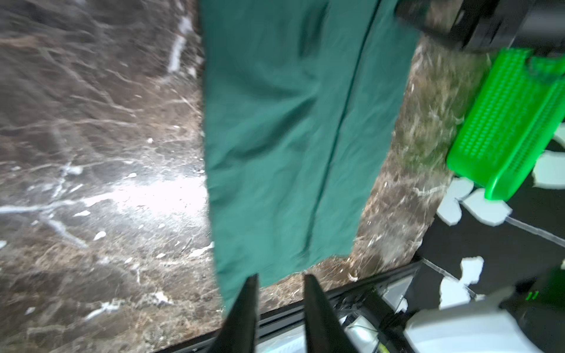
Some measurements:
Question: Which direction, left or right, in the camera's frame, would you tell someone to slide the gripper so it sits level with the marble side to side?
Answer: left

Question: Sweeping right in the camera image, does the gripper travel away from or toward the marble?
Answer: away from

